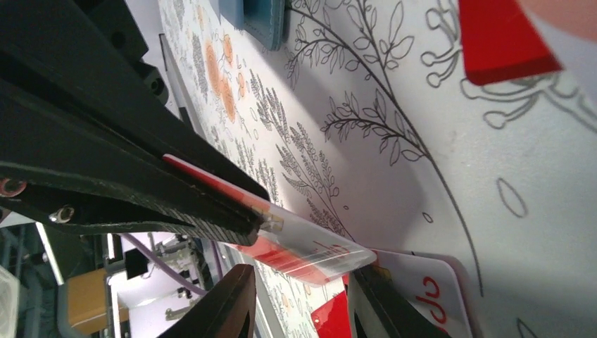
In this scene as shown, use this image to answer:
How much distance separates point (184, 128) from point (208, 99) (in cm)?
22.4

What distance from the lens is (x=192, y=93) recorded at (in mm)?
368

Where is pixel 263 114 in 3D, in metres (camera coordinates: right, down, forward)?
(-0.018, -0.028, 0.150)

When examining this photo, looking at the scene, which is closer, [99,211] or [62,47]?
[62,47]

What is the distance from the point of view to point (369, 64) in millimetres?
72

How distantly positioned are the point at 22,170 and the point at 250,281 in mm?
58

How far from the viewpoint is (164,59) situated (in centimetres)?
60.8

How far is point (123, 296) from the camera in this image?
140.56 inches

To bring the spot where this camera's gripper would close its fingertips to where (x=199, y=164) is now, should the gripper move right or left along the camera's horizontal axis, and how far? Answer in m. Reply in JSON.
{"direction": "left", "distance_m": 0.027}

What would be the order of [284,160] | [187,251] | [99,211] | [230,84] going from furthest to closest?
[187,251] > [230,84] > [284,160] > [99,211]

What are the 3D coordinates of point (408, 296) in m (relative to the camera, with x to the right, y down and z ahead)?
(0.028, 0.032, 0.077)

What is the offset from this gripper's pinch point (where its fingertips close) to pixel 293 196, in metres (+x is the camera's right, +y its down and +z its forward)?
(-0.005, -0.023, 0.045)

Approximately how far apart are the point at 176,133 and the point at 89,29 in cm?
3.2

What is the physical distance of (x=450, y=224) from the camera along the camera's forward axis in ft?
0.203

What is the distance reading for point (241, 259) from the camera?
1.029 ft

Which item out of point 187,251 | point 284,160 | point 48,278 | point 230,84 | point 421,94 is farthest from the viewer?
point 48,278

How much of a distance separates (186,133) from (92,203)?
5.0 cm

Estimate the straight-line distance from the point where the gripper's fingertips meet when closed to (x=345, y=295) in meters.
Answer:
0.025

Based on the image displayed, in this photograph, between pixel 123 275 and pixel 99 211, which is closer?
pixel 99 211

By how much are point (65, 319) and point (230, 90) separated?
457.8 centimetres

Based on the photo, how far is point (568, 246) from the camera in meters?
0.043

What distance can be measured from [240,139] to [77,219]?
4.70 inches

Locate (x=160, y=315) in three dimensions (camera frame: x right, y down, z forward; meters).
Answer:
(-1.618, 1.659, 3.470)

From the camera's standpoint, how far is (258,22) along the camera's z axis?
10.7cm

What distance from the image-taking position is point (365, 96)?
0.251ft

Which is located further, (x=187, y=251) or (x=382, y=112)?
(x=187, y=251)

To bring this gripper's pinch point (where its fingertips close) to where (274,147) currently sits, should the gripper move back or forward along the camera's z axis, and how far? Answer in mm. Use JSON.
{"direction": "forward", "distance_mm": 52}
